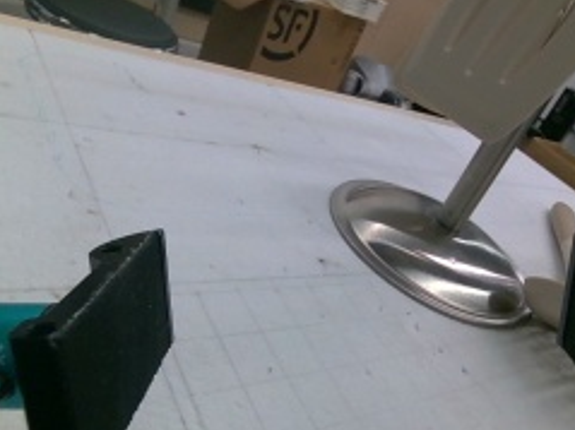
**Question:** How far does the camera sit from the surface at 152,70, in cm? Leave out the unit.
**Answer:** 40.3

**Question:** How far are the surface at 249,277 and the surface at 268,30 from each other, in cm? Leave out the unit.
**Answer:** 164.3

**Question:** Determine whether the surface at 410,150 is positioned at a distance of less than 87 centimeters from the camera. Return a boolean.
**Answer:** True

